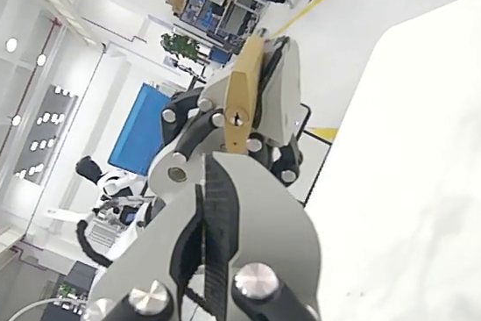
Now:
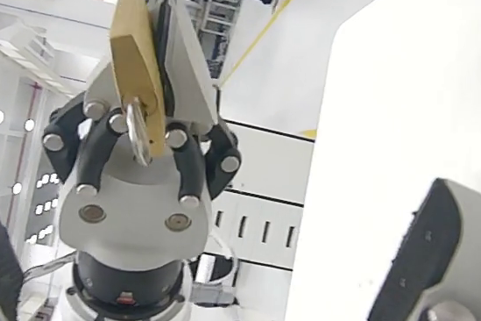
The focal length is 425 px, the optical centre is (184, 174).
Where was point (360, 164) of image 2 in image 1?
[373, 174]
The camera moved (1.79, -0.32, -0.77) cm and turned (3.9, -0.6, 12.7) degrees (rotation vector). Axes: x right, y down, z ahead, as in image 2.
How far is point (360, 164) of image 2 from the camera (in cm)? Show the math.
Same point in image 1: (373, 174)
Lens distortion: small
With the camera's turn undone = (373, 174) rotated by (-3.9, 0.6, -12.7) degrees = (377, 161)
Shift in x = 377 - 360 = 17 px
Pixels from centre = 377 - 184 = 193 px
Depth = (focal length * move right - pixels from centre * move ahead) / shift = (425 * 1.79 - 193 * (-0.77)) / 17 = (760.75 - (-148.61)) / 17 = 909.36 / 17 = 53.5 cm
